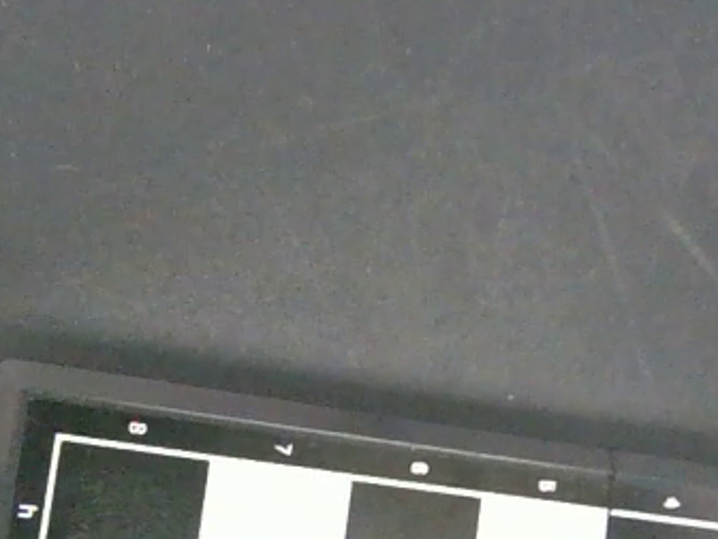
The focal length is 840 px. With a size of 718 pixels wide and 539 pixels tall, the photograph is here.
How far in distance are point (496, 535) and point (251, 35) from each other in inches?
5.18

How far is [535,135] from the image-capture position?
22.9 centimetres

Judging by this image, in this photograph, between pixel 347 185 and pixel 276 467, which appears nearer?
pixel 276 467

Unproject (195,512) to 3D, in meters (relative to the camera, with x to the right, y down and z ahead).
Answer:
(-0.034, 0.051, 0.169)

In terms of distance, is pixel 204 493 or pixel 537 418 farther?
pixel 537 418

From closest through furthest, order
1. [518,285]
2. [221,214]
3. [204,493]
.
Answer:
[204,493] → [221,214] → [518,285]

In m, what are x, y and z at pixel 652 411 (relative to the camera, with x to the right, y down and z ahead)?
(0.075, 0.037, 0.225)

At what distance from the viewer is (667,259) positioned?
0.235 m

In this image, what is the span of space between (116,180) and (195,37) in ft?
0.133

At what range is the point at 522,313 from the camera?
219 millimetres

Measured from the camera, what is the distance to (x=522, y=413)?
21.4 centimetres

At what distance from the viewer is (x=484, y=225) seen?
22.0 centimetres

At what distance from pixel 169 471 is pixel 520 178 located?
0.384 ft

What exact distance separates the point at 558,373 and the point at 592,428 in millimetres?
17

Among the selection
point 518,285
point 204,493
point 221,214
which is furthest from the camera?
point 518,285

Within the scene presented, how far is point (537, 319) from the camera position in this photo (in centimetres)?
22.0

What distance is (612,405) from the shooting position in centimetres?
22.2

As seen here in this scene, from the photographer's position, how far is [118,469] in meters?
0.166

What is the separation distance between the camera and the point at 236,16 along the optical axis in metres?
0.209

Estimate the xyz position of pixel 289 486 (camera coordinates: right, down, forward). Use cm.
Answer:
(-1.5, 4.7, 17.7)

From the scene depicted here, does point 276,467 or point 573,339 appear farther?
point 573,339

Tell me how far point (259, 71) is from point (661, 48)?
112 millimetres
